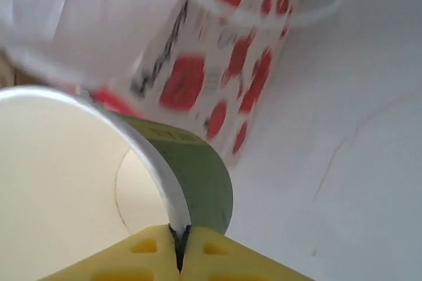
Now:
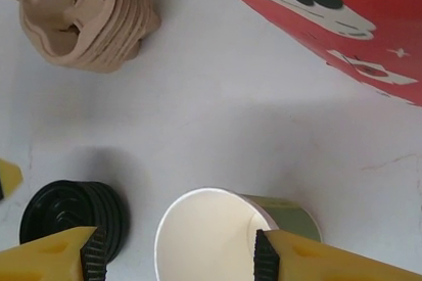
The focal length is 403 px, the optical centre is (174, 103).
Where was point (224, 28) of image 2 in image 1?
hidden
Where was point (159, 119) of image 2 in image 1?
hidden
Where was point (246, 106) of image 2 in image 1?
hidden
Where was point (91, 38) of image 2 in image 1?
out of view
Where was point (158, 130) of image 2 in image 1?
hidden
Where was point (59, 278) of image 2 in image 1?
on the gripper
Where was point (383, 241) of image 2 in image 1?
hidden
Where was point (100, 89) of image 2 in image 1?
out of view
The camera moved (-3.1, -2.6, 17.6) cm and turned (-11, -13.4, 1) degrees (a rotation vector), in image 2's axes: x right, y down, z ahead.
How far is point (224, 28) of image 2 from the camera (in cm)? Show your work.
Same point in image 1: hidden, so can't triangulate
Depth ≈ 38.3 cm
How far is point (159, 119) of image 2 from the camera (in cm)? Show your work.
Same point in image 1: hidden, so can't triangulate
Depth ≈ 41.6 cm
